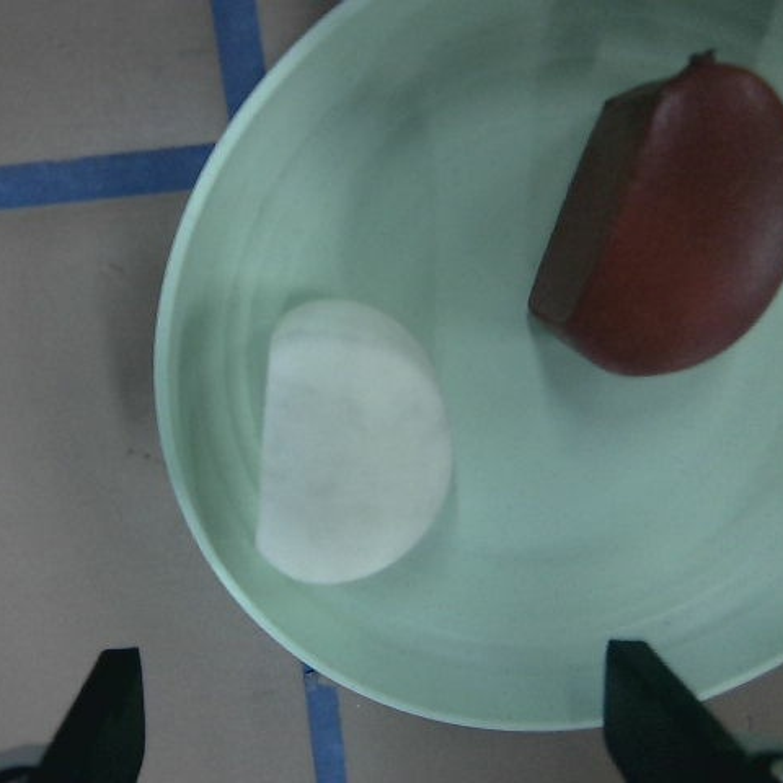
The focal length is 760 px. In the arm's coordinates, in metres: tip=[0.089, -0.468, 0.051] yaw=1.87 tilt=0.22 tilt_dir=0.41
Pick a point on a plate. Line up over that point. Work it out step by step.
Plate: pixel (390, 175)
Spot straight below the gripper: (349, 535)
Offset right in the image ≈ 0.010 m
Offset up in the image ≈ 0.097 m
Image right, in the arm's axes = (cos(yaw), sin(yaw)) = (cos(1.87), sin(1.87)) = (-0.295, 0.956)
Image up, in the arm's axes = (-sin(yaw), cos(yaw)) = (-0.956, -0.295)
Move = offset right × image right + offset up × image up = 0.010 × (-0.295, 0.956) + 0.097 × (-0.956, -0.295) = (-0.096, -0.019) m
Target = tip + move = (0.089, -0.468) + (-0.096, -0.019) = (-0.007, -0.487) m
Distance to move = √((-0.096)² + (-0.019)²) = 0.098 m
Lined up to begin with (within 0.02 m)? 0.098 ≥ 0.02, so no
